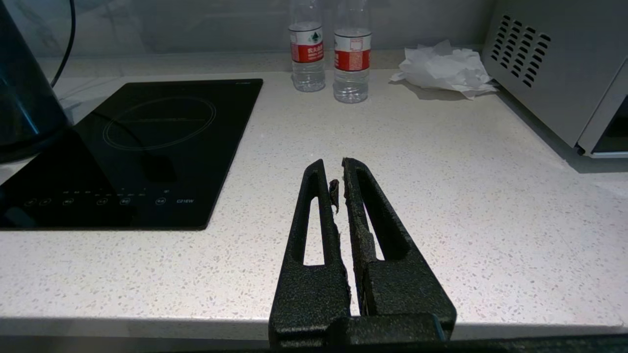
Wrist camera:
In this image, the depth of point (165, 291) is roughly 29 cm.
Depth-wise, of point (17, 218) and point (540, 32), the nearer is point (17, 218).
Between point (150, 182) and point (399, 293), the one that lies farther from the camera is point (150, 182).
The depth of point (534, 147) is 45 cm.
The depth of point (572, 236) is 32 cm.
